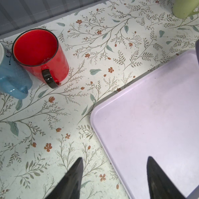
> Determine whether the tray seen at (170, 128) is within 100 millimeters of the end-effector fingertips.
no
